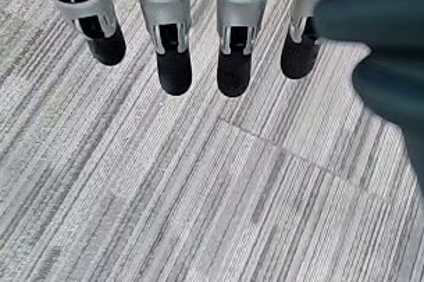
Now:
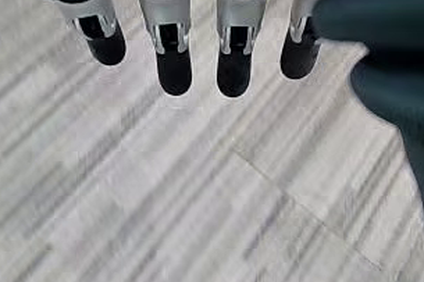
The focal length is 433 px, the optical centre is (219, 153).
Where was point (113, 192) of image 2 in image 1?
[110, 185]
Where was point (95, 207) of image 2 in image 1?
[93, 201]
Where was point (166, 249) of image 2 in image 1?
[173, 227]
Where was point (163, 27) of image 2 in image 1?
on the gripper
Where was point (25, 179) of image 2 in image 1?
[18, 189]
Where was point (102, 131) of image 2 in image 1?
[84, 126]
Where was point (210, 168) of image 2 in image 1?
[200, 140]
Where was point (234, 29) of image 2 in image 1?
on the gripper
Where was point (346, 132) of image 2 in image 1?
[328, 77]
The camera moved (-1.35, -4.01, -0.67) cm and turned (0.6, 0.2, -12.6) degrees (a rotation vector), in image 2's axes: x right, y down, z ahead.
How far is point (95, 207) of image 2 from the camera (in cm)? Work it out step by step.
Match in image 1: (93, 201)
Lens distortion: small
Without the rotation = (93, 201) rotated by (-0.6, -0.2, 12.6) degrees = (83, 177)
Parallax in y = 177 - 207 = -30 px
Pixels from centre = 177 - 153 = 24 px
Depth = (focal length · move down - pixels from centre · move ahead) / parallax = (433 · (-4.01) - 24 · (-0.67)) / (-30) = (-1736.33 - (-16.08)) / (-30) = -1720.25 / (-30) = 57.3 cm
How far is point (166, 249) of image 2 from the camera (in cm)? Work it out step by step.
Match in image 1: (173, 227)
Lens distortion: small
Without the rotation = (173, 227) rotated by (-0.6, -0.2, 12.6) degrees = (156, 220)
Parallax in y = 220 - 249 = -29 px
Pixels from centre = 220 - 153 = 67 px
Depth = (focal length · move down - pixels from centre · move ahead) / parallax = (433 · (-4.01) - 67 · (-0.67)) / (-29) = (-1736.33 - (-44.89)) / (-29) = -1691.44 / (-29) = 58.3 cm
